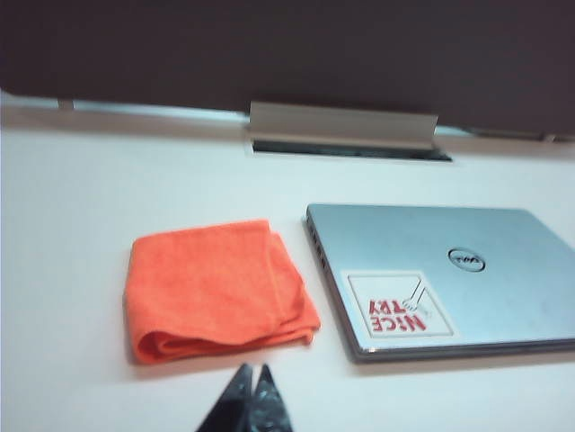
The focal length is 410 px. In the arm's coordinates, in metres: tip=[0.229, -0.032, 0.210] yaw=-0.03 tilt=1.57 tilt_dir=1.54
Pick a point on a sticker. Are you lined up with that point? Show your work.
Sticker: pixel (398, 301)
Where the gripper would land if it went straight down: below the image
Gap right in the image ≈ 0.122 m
Gap up in the image ≈ 0.233 m
Image right, in the arm's axes = (cos(yaw), sin(yaw)) = (cos(-0.03), sin(-0.03)) = (1.000, -0.030)
Image up, in the arm's axes = (-sin(yaw), cos(yaw)) = (0.030, 1.000)
Move = gap right × image right + gap up × image up = 0.122 × (1.000, -0.030) + 0.233 × (0.030, 1.000) = (0.129, 0.229) m
Target = tip + move = (0.229, -0.032) + (0.129, 0.229) = (0.358, 0.197) m
Distance to move = √(0.129² + 0.229²) = 0.263 m
Lined up (within 0.02 m)? 0.263 ≥ 0.02, so no
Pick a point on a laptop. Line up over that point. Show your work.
Laptop: pixel (429, 283)
Where the gripper would land if it went straight down: below the image
Gap right in the image ≈ 0.161 m
Gap up in the image ≈ 0.266 m
Image right, in the arm's axes = (cos(yaw), sin(yaw)) = (cos(-0.03), sin(-0.03)) = (1.000, -0.030)
Image up, in the arm's axes = (-sin(yaw), cos(yaw)) = (0.030, 1.000)
Move = gap right × image right + gap up × image up = 0.161 × (1.000, -0.030) + 0.266 × (0.030, 1.000) = (0.169, 0.261) m
Target = tip + move = (0.229, -0.032) + (0.169, 0.261) = (0.398, 0.229) m
Distance to move = √(0.169² + 0.261²) = 0.311 m
Lined up to begin with (within 0.02 m)? 0.311 ≥ 0.02, so no
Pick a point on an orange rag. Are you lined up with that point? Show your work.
Orange rag: pixel (218, 288)
Where the gripper would land if it went straight down: below the image
Gap right in the image ≈ -0.047 m
Gap up in the image ≈ 0.234 m
Image right, in the arm's axes = (cos(yaw), sin(yaw)) = (cos(-0.03), sin(-0.03)) = (1.000, -0.030)
Image up, in the arm's axes = (-sin(yaw), cos(yaw)) = (0.030, 1.000)
Move = gap right × image right + gap up × image up = -0.047 × (1.000, -0.030) + 0.234 × (0.030, 1.000) = (-0.040, 0.235) m
Target = tip + move = (0.229, -0.032) + (-0.040, 0.235) = (0.189, 0.203) m
Distance to move = √((-0.040)² + 0.235²) = 0.238 m
Lined up (within 0.02 m)? 0.238 ≥ 0.02, so no
